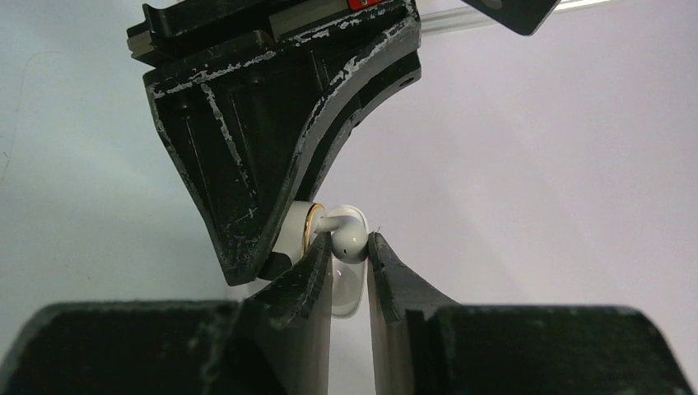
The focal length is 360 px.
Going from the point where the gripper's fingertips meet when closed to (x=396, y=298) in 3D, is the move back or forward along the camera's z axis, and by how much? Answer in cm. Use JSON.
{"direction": "back", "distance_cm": 7.1}

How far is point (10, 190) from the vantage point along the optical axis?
344 millimetres

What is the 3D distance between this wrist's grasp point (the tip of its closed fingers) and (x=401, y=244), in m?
0.507

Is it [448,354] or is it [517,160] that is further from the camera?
[517,160]

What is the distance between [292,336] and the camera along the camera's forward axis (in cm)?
4.8

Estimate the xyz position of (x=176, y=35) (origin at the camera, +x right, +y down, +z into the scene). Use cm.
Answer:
(-6.0, -5.6, 12.0)

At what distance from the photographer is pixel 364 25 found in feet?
0.379

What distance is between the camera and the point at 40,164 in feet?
1.223

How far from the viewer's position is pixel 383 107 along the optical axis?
2.382 feet

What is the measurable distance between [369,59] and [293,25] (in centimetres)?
2.9

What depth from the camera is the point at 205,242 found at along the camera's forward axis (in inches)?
24.88

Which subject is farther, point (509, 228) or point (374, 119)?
point (374, 119)

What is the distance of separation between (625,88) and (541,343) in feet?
2.542

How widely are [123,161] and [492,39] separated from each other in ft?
2.271

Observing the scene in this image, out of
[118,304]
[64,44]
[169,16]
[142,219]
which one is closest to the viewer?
[118,304]

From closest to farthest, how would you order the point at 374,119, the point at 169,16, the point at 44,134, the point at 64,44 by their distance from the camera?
the point at 169,16, the point at 44,134, the point at 64,44, the point at 374,119

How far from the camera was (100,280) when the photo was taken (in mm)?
428

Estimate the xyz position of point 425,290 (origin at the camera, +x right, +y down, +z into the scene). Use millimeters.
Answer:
(18, 22, 85)

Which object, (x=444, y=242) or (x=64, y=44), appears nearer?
(x=64, y=44)

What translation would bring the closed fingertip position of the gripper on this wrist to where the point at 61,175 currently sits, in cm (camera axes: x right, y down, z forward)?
(-32.5, -4.3, 24.3)

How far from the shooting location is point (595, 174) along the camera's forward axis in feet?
1.941

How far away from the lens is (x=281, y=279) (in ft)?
0.307

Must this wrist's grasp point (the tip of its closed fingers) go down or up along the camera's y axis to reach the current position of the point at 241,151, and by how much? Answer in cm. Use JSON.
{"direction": "up", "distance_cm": 3.5}

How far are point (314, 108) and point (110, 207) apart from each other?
0.445 metres

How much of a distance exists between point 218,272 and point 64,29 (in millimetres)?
431

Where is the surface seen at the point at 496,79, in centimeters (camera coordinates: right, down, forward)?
(28.1, -23.2, 68.3)

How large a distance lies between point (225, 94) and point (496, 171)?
23.29 inches
